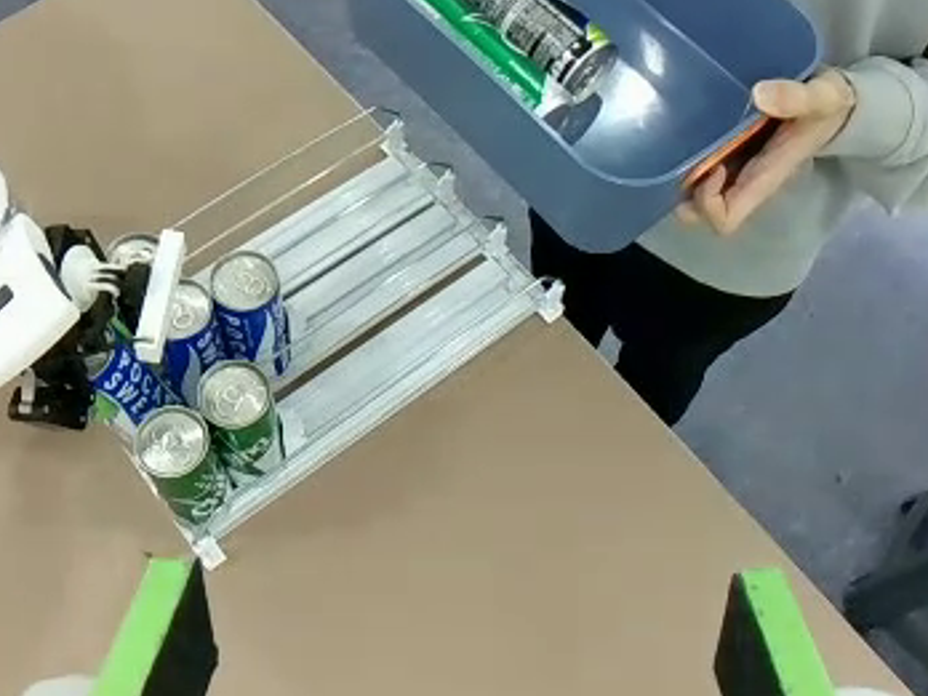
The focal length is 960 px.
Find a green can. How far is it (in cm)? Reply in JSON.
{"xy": [241, 409], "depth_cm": 64.2}
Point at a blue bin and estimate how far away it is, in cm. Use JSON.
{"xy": [697, 28], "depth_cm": 63.1}
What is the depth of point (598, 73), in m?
0.63
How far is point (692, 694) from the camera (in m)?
0.70
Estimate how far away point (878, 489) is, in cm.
176.8
